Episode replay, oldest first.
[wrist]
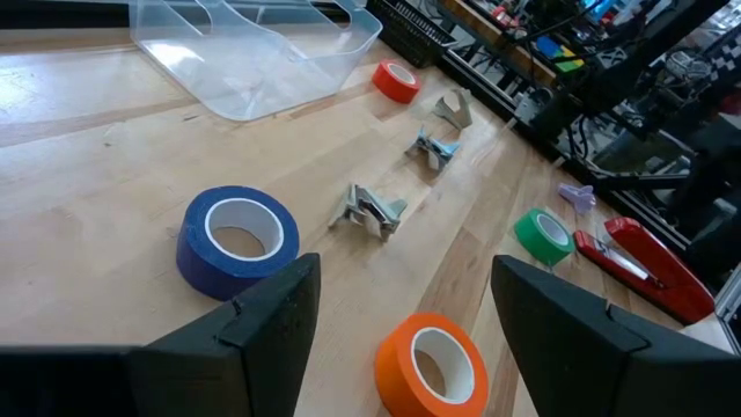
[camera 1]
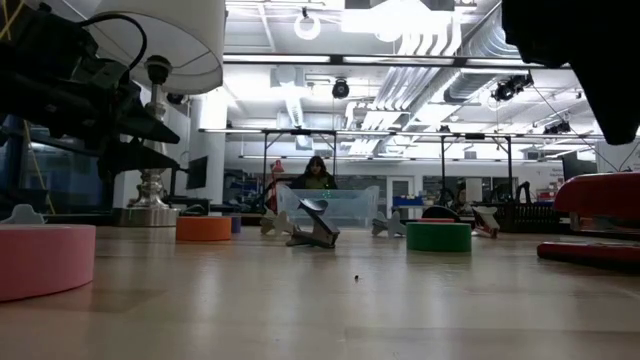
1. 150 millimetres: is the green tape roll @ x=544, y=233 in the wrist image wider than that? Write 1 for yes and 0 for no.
0
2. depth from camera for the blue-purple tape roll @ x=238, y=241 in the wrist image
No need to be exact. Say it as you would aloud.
Two hundred twenty-four millimetres
